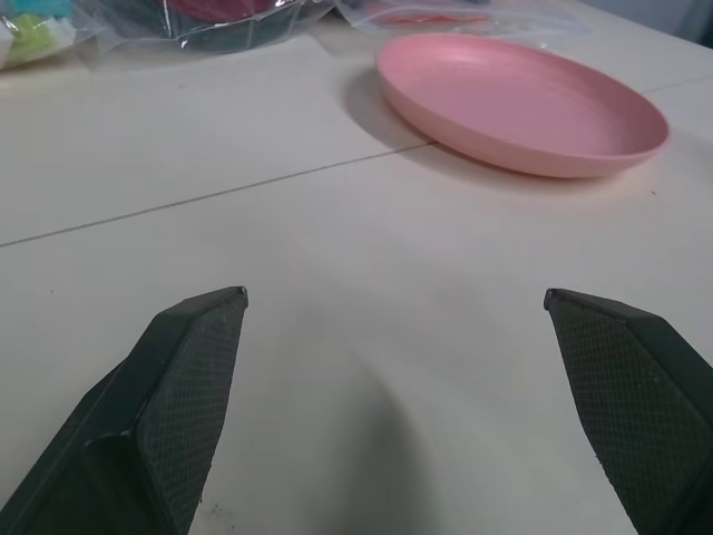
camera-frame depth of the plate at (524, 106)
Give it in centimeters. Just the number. 32.3
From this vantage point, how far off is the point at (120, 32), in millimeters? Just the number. 312
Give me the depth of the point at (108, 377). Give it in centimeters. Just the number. 6.7
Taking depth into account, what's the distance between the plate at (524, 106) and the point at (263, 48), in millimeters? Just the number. 213
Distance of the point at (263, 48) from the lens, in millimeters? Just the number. 361
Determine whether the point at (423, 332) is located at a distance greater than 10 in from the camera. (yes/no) No.
